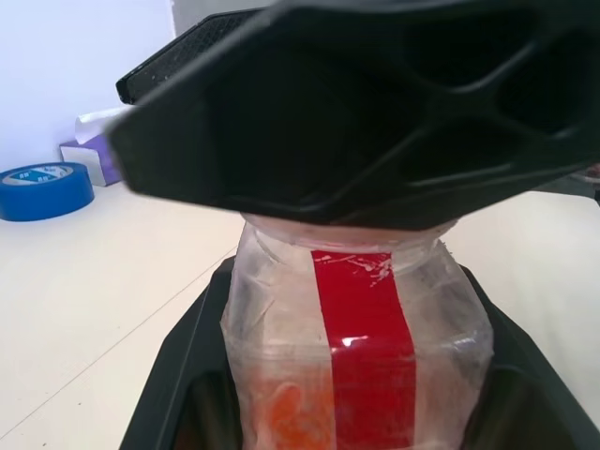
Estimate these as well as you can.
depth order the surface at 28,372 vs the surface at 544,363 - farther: the surface at 28,372
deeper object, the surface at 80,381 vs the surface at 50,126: the surface at 50,126
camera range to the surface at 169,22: 0.760 m
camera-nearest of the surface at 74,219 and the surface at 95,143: the surface at 74,219
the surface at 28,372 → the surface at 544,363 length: 0.308 m
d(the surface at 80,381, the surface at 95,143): 0.438 m
